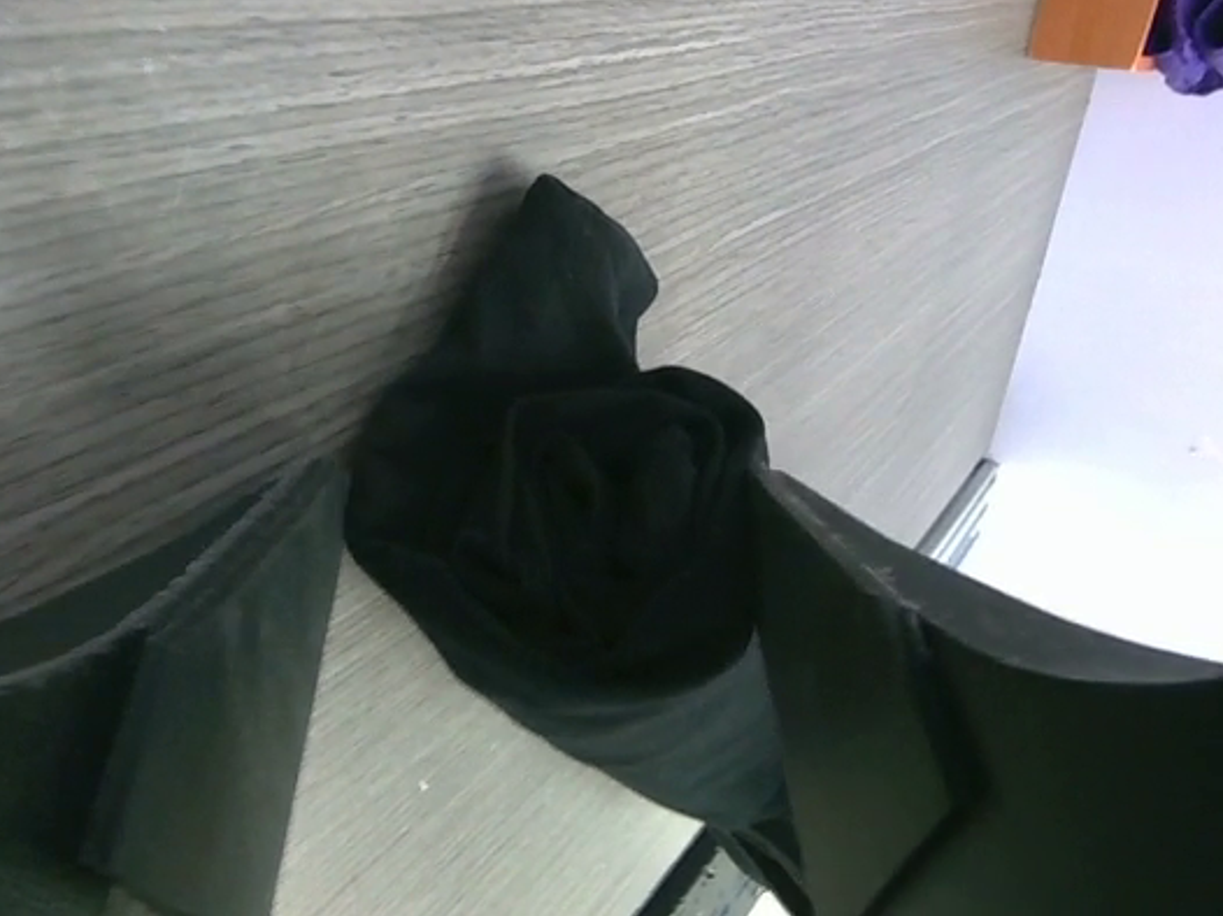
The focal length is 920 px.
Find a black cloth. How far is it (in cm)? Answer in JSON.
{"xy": [549, 496], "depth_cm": 14.5}
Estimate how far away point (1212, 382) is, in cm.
65.7
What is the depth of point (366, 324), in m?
0.15
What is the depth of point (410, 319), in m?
0.16
